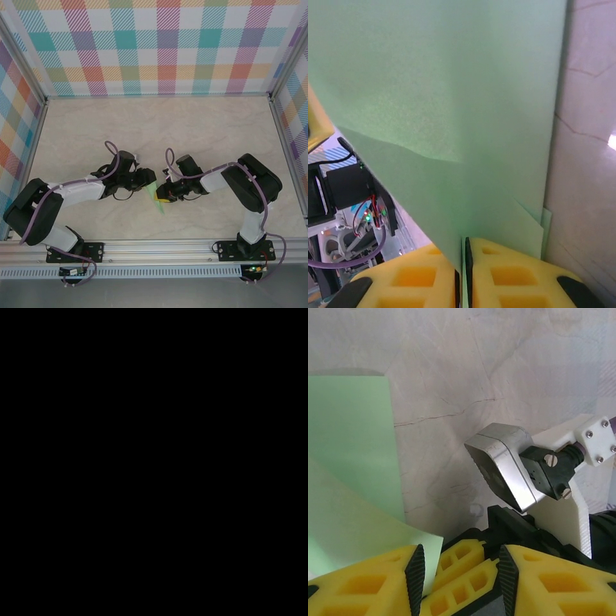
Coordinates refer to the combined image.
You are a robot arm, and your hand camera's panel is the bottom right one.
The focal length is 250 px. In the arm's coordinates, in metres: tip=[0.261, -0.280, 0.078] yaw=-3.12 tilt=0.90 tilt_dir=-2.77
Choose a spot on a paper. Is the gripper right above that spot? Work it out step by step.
Paper: pixel (335, 468)
Spot straight below the gripper: (376, 518)
Gap right in the picture ≈ -0.017 m
Gap up in the picture ≈ 0.028 m
Picture right, in the arm's axes = (cos(yaw), sin(yaw)) = (cos(-3.12), sin(-3.12)) = (-1.000, -0.022)
Picture up, in the arm's axes = (-sin(yaw), cos(yaw)) = (0.022, -1.000)
Move = gap right * picture right + gap up * picture up = -0.017 * (-1.000, -0.022) + 0.028 * (0.022, -1.000) = (0.018, -0.028) m
New position = tip + move = (0.261, -0.280) + (0.018, -0.028) = (0.279, -0.308) m
Distance to move = sqrt(0.018^2 + (-0.028)^2) = 0.033 m
Lined up (within 0.02 m)? 0.033 >= 0.02, so no
